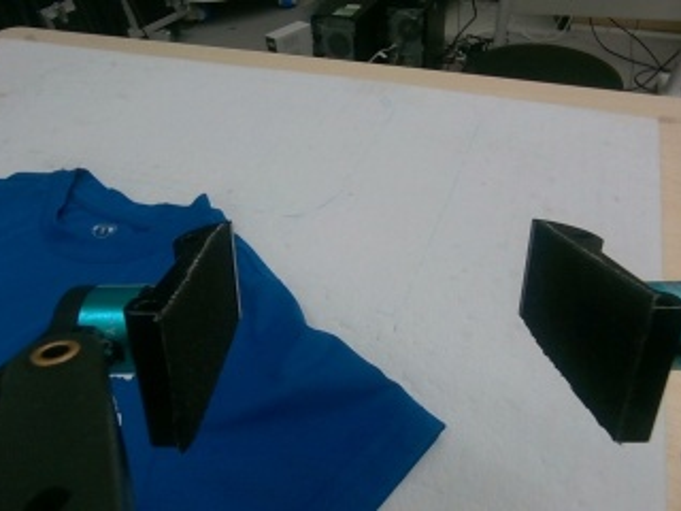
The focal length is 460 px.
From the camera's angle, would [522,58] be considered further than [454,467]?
Yes

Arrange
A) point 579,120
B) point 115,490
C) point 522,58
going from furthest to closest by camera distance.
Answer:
1. point 522,58
2. point 579,120
3. point 115,490

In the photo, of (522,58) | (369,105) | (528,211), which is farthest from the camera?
(522,58)

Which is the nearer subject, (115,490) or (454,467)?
(115,490)

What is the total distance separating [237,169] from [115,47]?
13.85 inches

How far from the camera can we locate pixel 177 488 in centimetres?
18.0

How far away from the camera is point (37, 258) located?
0.29 m

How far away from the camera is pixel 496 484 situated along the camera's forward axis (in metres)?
0.18

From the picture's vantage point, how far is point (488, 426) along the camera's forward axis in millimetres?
197

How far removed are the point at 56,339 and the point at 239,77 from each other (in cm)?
44.8

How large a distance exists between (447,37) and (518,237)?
187.7cm

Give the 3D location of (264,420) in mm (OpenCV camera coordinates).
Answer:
(-33, 71, 200)

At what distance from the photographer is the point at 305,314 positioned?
248mm

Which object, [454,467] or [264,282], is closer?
[454,467]

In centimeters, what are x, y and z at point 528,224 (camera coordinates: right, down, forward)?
(11.4, -1.9, 28.2)

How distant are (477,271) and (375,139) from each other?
15.3 cm

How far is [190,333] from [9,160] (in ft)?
1.35

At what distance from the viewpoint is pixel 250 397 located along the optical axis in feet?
0.67

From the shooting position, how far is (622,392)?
0.248 ft

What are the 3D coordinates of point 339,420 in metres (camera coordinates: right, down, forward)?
(-0.001, 0.070, 0.196)

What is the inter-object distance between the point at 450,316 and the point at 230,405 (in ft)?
0.38

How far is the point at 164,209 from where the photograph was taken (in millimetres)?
313

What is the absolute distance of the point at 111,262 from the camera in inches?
10.96
